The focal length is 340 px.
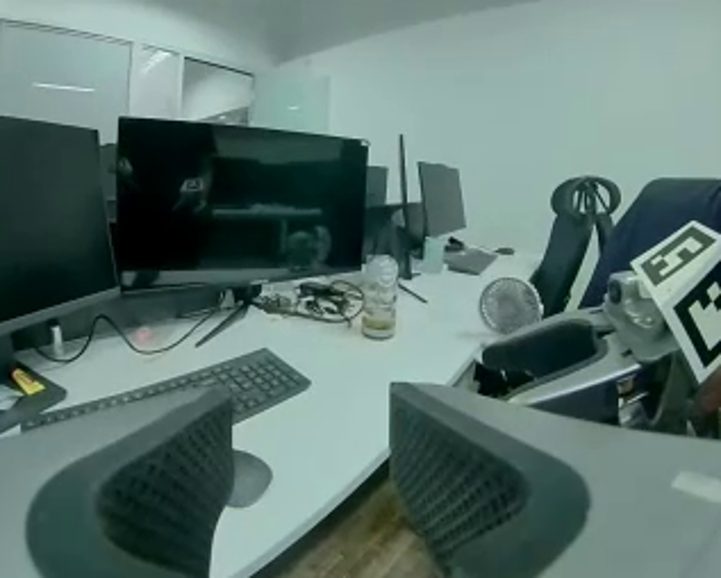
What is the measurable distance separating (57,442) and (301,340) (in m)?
0.690

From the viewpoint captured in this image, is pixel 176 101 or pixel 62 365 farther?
pixel 176 101

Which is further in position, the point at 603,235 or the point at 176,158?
the point at 603,235

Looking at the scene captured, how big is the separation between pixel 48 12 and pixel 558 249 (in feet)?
12.241

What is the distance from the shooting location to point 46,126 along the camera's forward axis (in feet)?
1.231

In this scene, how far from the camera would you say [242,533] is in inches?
12.05

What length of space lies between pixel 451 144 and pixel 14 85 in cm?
357.0

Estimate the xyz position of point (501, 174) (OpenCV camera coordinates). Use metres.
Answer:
(1.141, -0.875, 2.556)

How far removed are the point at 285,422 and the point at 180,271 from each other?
38.9cm

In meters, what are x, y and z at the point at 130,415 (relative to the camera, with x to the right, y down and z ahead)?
(-0.061, 0.037, 0.082)

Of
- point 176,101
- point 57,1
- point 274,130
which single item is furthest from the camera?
point 176,101

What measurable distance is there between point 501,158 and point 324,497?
2.757 m

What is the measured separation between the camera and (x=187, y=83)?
2707 millimetres

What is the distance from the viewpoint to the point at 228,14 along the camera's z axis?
2.764 meters

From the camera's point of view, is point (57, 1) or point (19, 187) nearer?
point (19, 187)

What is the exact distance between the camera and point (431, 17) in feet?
8.217

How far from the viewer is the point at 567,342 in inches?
10.91

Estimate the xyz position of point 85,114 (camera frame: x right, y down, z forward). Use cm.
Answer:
(-225.2, -135.0, 203.0)

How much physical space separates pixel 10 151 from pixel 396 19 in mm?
3451

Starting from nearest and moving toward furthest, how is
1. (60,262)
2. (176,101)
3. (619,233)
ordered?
(60,262)
(619,233)
(176,101)

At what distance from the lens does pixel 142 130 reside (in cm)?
51.9

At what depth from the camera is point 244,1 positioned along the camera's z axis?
285.5cm

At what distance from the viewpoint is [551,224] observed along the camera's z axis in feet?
8.048
